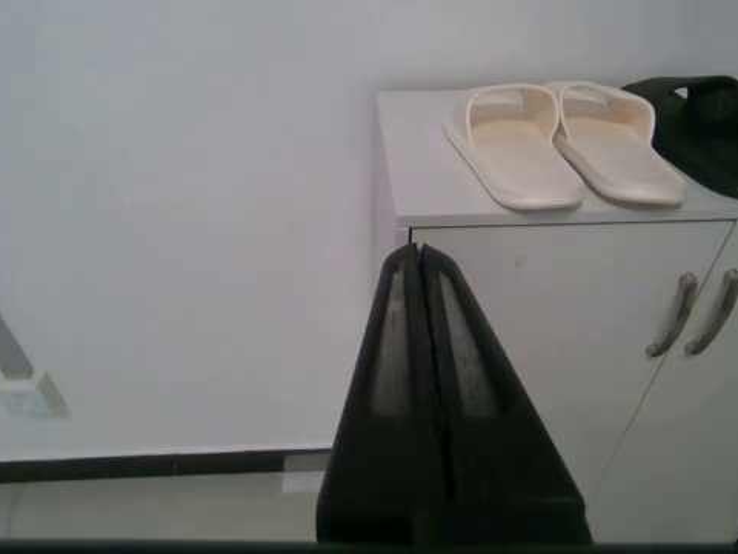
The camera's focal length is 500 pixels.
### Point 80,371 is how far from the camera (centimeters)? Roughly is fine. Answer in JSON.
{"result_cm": 70}

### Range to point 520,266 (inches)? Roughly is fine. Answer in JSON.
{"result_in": 13}

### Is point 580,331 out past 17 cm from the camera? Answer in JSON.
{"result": true}

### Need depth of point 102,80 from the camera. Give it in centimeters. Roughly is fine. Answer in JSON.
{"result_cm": 48}

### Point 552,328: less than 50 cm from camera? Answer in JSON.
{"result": true}

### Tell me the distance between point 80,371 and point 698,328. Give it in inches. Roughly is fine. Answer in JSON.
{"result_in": 29}

